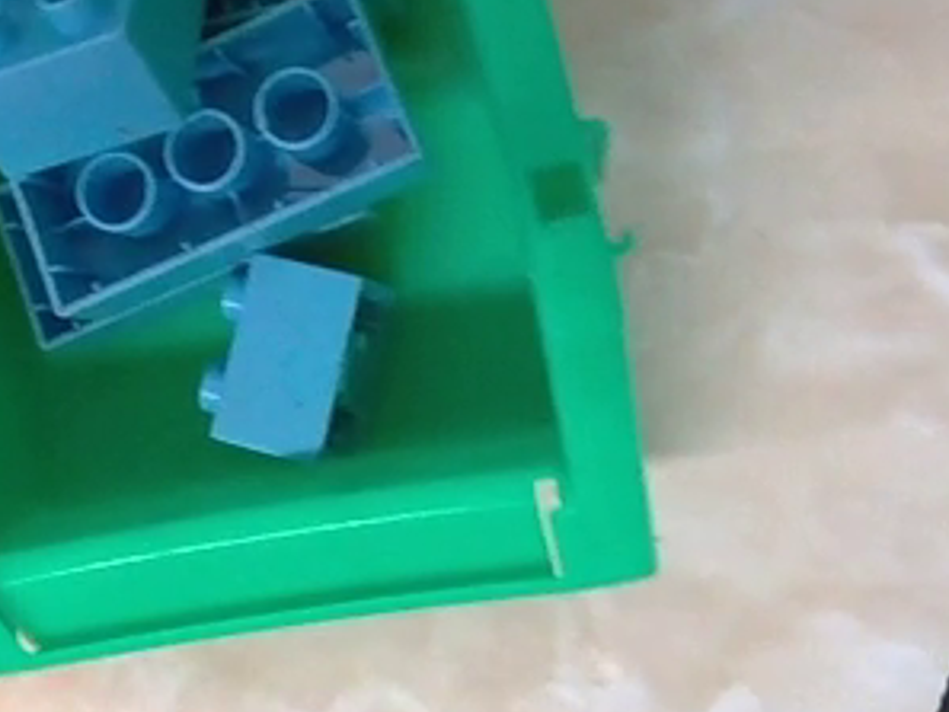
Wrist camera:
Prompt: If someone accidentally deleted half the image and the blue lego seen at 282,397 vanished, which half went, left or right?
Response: Left

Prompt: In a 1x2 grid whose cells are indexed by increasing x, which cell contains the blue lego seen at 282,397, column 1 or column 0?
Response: Column 0

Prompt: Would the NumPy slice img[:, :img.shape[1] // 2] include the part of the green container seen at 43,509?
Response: Yes

